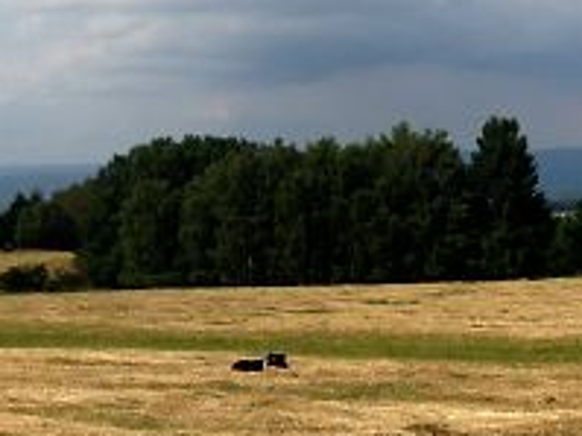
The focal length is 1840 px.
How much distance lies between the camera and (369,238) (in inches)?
2663

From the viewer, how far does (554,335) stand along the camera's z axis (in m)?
28.0

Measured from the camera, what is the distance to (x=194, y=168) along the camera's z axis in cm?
8114

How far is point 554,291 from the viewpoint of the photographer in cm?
4069

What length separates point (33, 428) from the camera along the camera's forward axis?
16954 mm

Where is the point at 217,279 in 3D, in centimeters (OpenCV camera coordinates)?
(-229, 219, 6863)

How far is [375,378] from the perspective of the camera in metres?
21.7

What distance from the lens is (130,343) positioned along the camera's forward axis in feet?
99.0

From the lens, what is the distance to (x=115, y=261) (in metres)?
70.3

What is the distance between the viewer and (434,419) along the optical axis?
16.8m
